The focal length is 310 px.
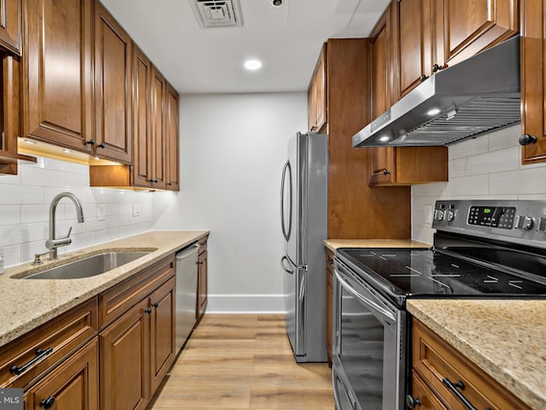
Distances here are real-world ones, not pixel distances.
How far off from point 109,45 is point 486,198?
2.34 metres

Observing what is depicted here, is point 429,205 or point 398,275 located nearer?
point 398,275

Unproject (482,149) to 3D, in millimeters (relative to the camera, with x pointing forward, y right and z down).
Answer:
(1651, 1097, -293)

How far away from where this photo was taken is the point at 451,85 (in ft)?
3.44

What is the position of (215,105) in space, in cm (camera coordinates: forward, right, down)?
(342, -65, -112)

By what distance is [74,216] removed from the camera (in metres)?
2.02

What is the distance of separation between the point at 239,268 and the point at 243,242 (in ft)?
0.96

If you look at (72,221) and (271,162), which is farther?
(271,162)

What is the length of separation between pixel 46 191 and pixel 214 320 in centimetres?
204

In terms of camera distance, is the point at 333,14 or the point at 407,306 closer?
the point at 407,306

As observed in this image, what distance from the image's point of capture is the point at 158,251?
1.95 m

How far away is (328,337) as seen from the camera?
2.28 meters

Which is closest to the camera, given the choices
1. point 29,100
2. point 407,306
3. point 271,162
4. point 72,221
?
point 407,306

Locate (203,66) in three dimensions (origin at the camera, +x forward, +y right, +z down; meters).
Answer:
(2.71, -0.62, -1.23)

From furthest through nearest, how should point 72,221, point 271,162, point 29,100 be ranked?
point 271,162 → point 72,221 → point 29,100

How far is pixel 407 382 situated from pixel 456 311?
0.31 m

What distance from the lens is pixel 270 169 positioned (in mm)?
3428

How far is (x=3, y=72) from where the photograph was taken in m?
1.15

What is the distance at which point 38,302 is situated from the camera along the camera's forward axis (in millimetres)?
953

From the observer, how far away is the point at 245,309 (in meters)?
3.40

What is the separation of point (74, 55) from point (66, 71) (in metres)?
0.13

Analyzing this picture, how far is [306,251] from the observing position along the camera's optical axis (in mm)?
2321

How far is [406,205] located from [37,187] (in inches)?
96.1
